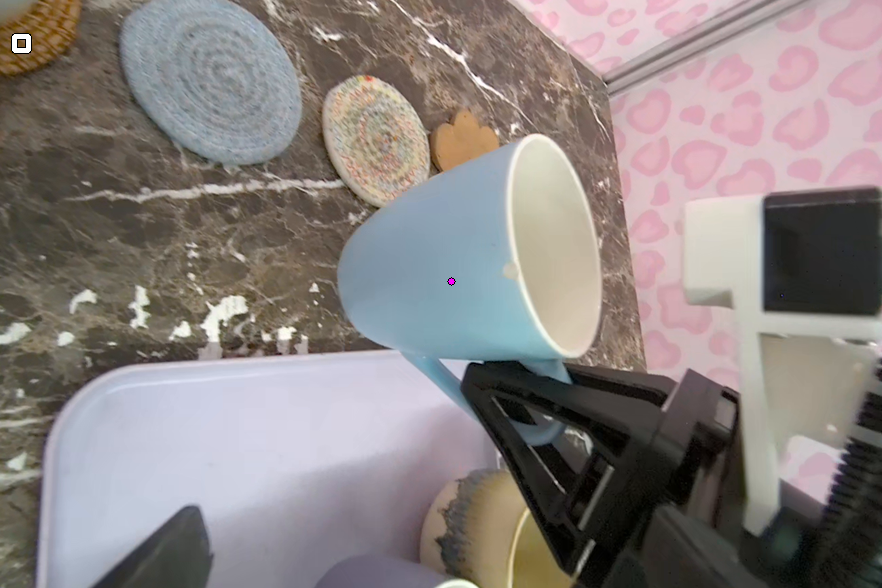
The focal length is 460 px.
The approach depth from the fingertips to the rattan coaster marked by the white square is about 183 millimetres.
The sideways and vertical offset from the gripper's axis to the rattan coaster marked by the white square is 190 millimetres to the left and 82 millimetres up.
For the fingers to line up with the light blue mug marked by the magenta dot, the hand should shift 12 millimetres to the right.
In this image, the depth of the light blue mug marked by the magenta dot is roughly 168 millimetres.
